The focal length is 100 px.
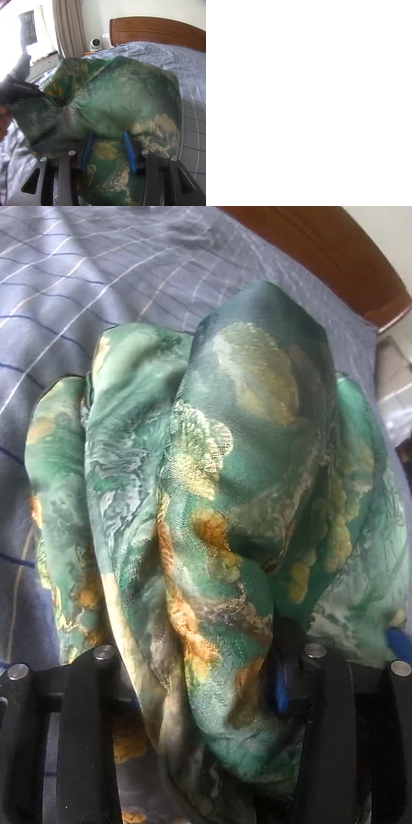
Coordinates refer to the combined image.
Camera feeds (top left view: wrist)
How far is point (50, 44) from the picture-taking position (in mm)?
1886

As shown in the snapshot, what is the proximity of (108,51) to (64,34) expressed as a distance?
1336 millimetres

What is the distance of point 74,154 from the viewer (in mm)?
70

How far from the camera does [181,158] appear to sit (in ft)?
0.370

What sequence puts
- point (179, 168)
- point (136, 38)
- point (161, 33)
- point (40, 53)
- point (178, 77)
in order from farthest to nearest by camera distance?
1. point (40, 53)
2. point (136, 38)
3. point (161, 33)
4. point (178, 77)
5. point (179, 168)

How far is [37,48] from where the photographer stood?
172.0 centimetres

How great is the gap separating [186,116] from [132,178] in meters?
0.237

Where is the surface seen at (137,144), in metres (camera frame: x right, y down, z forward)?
(0.032, 0.039, 0.082)

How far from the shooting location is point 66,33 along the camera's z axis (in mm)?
1557

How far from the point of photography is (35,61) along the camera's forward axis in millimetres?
1419

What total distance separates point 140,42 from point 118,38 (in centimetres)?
52.2

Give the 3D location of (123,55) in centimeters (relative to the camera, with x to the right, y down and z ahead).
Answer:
(19.0, -46.4, 85.1)

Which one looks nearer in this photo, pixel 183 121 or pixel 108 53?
pixel 183 121

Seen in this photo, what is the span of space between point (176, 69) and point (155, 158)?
2.363 ft

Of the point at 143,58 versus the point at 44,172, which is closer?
the point at 44,172

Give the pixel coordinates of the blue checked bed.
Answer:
(201, 89)

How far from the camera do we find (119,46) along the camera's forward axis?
1.292m

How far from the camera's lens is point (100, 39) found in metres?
1.806
